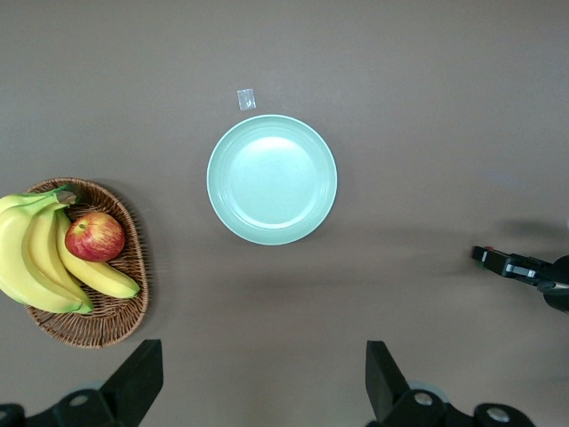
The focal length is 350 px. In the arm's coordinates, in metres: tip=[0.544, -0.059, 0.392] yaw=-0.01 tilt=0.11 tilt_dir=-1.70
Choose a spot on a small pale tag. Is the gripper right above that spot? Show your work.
Small pale tag: at (247, 99)
Going straight down, the gripper lands at: (283, 208)
Offset right in the picture ≈ -0.052 m
Offset up in the picture ≈ 0.168 m
Picture right, in the arm's axes = (cos(yaw), sin(yaw)) = (cos(-0.01), sin(-0.01)) = (1.000, -0.010)
Picture up, in the arm's axes = (-sin(yaw), cos(yaw)) = (0.010, 1.000)
Move = offset right × picture right + offset up × picture up = -0.052 × (1.000, -0.010) + 0.168 × (0.010, 1.000) = (-0.050, 0.169) m
Goal = tip + move = (0.544, -0.059) + (-0.050, 0.169) = (0.494, 0.110) m
Length of the move = √((-0.050)² + 0.169²) = 0.176 m
Lined up (within 0.02 m)? 0.176 ≥ 0.02, so no
